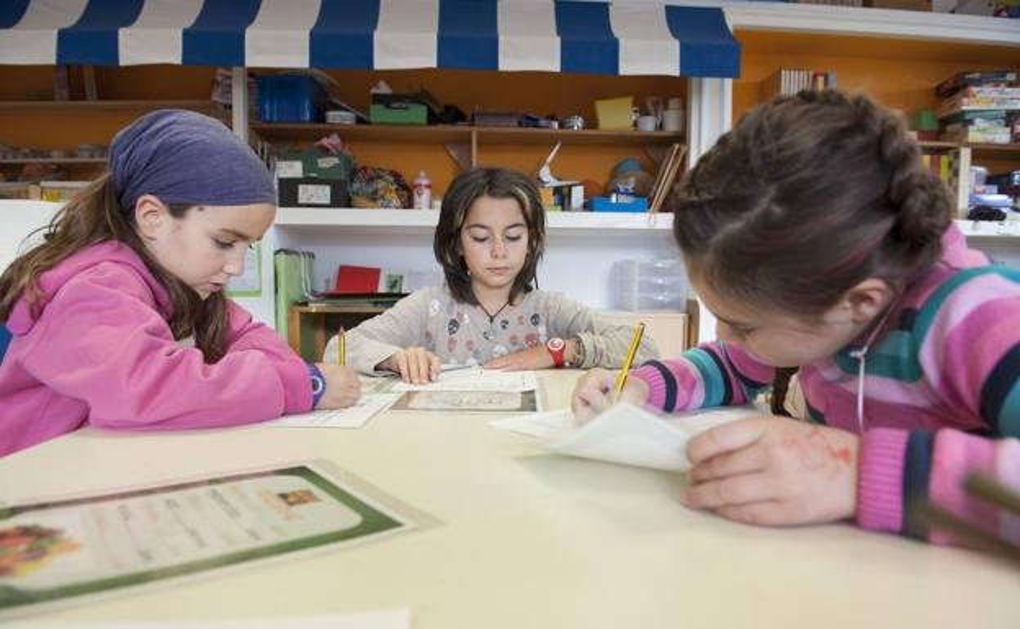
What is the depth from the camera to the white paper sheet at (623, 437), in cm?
47.2
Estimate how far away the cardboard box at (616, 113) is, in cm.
313.3
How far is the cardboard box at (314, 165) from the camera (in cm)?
293.6
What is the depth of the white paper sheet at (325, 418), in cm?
78.1
